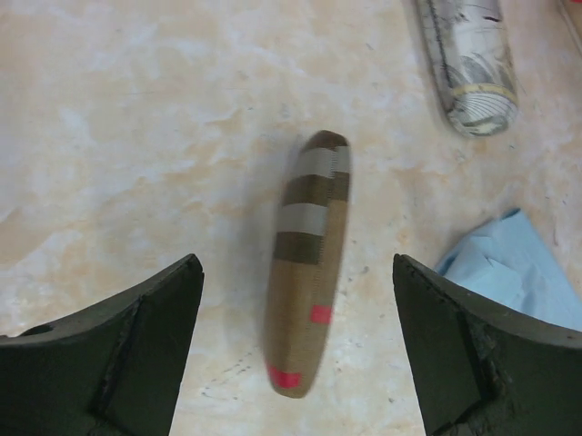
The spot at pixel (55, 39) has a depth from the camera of 8.5 inches.
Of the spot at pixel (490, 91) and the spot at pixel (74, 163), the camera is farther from the spot at pixel (490, 91).
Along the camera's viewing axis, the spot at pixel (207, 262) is 9.3 inches out.
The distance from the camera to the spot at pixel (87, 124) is 8.6 inches.
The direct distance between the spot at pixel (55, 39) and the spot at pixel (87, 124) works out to 2.2 inches.
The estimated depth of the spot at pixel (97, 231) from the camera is 8.6 inches.
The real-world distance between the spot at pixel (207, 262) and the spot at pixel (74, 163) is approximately 4.0 inches.
